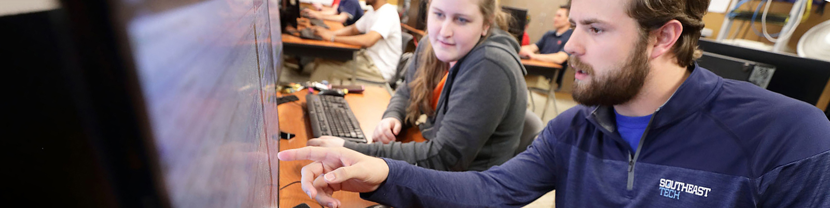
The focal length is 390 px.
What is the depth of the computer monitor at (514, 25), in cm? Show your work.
Endpoints: (508, 6), (520, 44)
Physical size ≈ 30.0 cm
Size in pixels = √((520 − 508)² + (44 − 6)²) = 40 px
Distance = focal length × physical size / size in pixels = 390 × 30.0 / 40 = 292.5 cm
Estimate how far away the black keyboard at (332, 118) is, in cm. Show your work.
Endpoints: (306, 95), (367, 141)
Physical size ≈ 25.7 cm
Size in pixels = √((367 − 306)² + (141 − 95)²) = 76 px
Distance = focal length × physical size / size in pixels = 390 × 25.7 / 76 = 131.9 cm
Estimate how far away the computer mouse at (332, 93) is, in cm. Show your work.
Endpoints: (319, 91), (345, 94)
Physical size ≈ 10.9 cm
Size in pixels = √((345 − 319)² + (94 − 91)²) = 26 px
Distance = focal length × physical size / size in pixels = 390 × 10.9 / 26 = 163.5 cm
